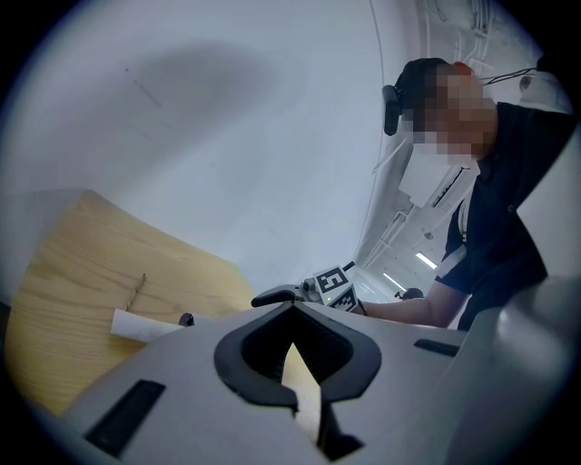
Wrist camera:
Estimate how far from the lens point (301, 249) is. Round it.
Roughly 102 centimetres.
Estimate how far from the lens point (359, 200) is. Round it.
Roughly 129 centimetres.
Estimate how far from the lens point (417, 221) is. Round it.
Roughly 262 centimetres.
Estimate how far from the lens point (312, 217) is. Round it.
Roughly 86 centimetres.
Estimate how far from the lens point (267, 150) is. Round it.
Roughly 41 centimetres.
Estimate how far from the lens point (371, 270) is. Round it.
Roughly 551 centimetres.
